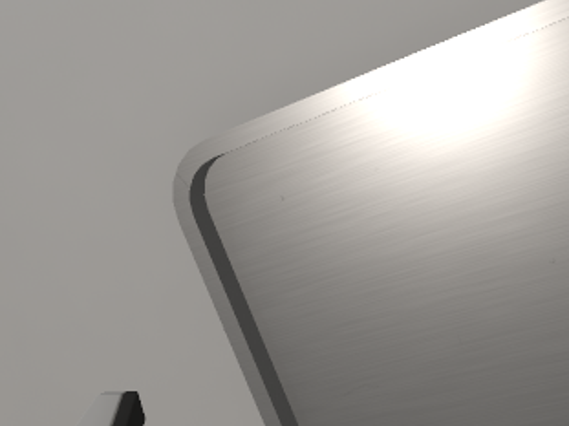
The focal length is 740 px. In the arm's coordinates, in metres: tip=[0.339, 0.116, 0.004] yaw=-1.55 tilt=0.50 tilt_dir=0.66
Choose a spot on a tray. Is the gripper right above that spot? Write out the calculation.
Tray: pixel (542, 244)
Spot straight below the gripper: (466, 248)
Offset right in the picture ≈ 0.019 m
Offset up in the picture ≈ 0.004 m
Picture right, in the arm's axes = (cos(yaw), sin(yaw)) = (cos(-1.55), sin(-1.55)) = (0.021, -1.000)
Picture up, in the arm's axes = (-sin(yaw), cos(yaw)) = (1.000, 0.021)
Move = offset right * picture right + offset up * picture up = 0.019 * (0.021, -1.000) + 0.004 * (1.000, 0.021) = (0.004, -0.019) m
Target = tip + move = (0.339, 0.116) + (0.004, -0.019) = (0.343, 0.097) m
Length of the move = sqrt(0.004^2 + (-0.019)^2) = 0.019 m
Lined up (within 0.02 m)? 0.019 < 0.02, so yes
